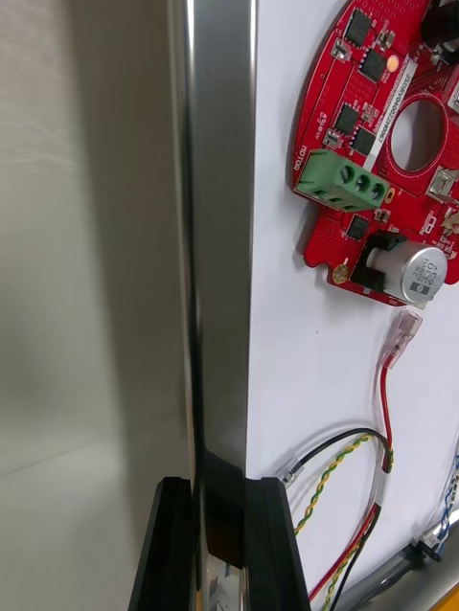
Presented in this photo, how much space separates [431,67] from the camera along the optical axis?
4.97 inches

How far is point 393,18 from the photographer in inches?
4.63

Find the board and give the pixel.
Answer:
(384, 144)

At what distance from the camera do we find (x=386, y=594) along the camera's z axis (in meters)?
0.26

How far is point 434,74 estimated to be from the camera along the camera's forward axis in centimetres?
12.7
